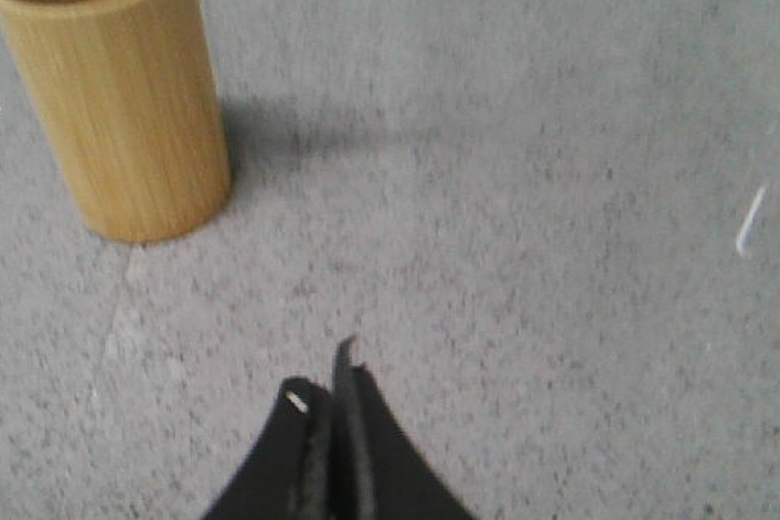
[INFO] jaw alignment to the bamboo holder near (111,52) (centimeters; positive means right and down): [-8, -3]
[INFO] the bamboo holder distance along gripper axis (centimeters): 19
